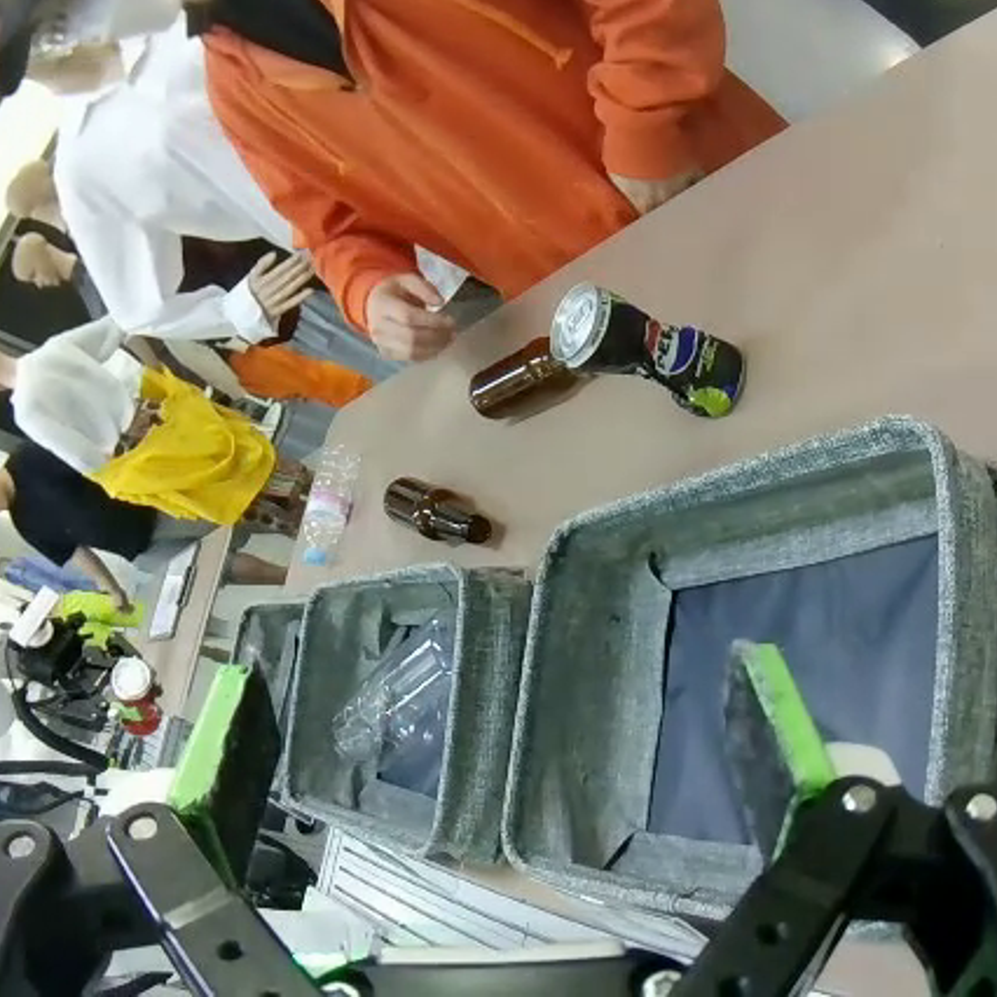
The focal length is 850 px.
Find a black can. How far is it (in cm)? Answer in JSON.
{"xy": [602, 335], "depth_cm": 51.5}
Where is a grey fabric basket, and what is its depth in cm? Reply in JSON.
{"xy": [352, 621], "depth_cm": 84.3}
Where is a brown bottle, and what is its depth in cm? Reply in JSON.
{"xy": [441, 516], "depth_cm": 81.1}
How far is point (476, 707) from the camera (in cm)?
57.8
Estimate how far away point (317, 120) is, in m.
0.783
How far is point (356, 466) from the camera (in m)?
1.199
